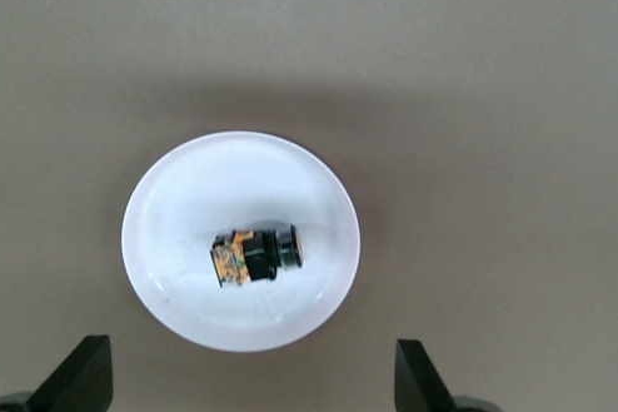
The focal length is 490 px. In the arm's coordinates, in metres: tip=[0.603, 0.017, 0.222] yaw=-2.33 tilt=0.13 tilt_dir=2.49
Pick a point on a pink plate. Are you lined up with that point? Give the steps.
Pink plate: pixel (242, 179)
Spot straight below the gripper: (268, 183)
Error right in the image ≈ -0.020 m
Error up in the image ≈ 0.003 m
Image right, in the arm's axes = (cos(yaw), sin(yaw)) = (cos(-2.33), sin(-2.33)) = (-0.688, -0.725)
Image up, in the arm's axes = (-sin(yaw), cos(yaw)) = (0.725, -0.688)
Move = error right × image right + error up × image up = -0.020 × (-0.688, -0.725) + 0.003 × (0.725, -0.688) = (0.016, 0.012) m
New position = tip + move = (0.603, 0.017) + (0.016, 0.012) = (0.619, 0.029) m
Distance to move = √(0.016² + 0.012²) = 0.02000 m
Lined up (within 0.02 m)? 0.02000 ≥ 0.02, so no
